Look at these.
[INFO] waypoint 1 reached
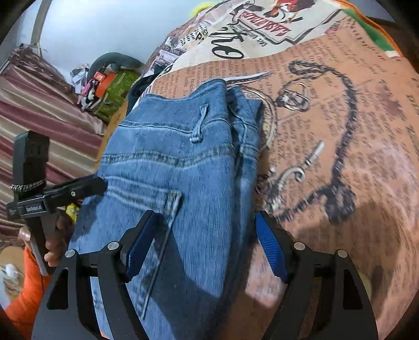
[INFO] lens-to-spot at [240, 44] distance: 0.231 m
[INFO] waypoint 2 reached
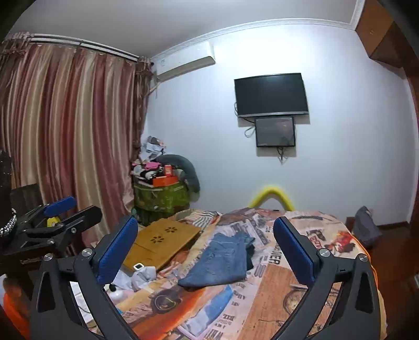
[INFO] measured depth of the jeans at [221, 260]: 0.537 m
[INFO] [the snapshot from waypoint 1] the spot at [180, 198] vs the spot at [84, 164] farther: the spot at [84, 164]
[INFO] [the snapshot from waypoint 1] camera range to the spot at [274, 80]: 0.178 m
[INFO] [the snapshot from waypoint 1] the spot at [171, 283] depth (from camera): 0.092 m
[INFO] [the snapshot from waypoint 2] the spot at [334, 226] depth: 0.615 m
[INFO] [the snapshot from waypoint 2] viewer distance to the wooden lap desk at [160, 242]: 0.836 m
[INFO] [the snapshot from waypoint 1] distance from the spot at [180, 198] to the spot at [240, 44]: 0.304 m
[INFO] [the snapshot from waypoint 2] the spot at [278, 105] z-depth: 1.361 m
